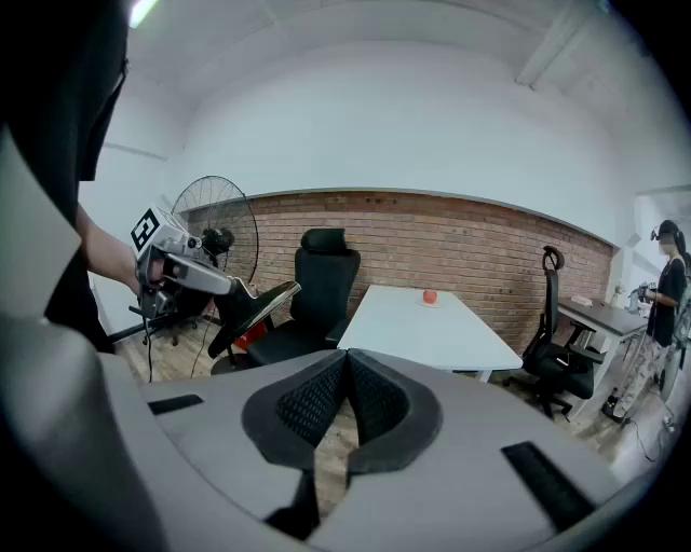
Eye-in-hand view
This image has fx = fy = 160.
**Range to pixel (x=205, y=356), in inches? Tell me briefly.**
About 48.2 inches from the camera.

**Can you tell how far pixel (x=347, y=250) is from the camera, in inches? Tell me briefly.**
Estimated at 44.9 inches.

**In terms of depth, which comes first from the camera: pixel (x=410, y=337) or pixel (x=297, y=166)? Tell me briefly.**
Pixel (x=410, y=337).

**I'm trying to tell which is farther from the camera, pixel (x=452, y=170) or pixel (x=283, y=209). Tell me briefly.**
Pixel (x=283, y=209), by depth.

**How far back from the lens is pixel (x=346, y=155), in inches? Tell me briefly.**
40.2 inches.

**Pixel (x=410, y=337) is how far from pixel (x=297, y=166), in inches? Tell me briefly.**
Straight line: 53.0 inches.

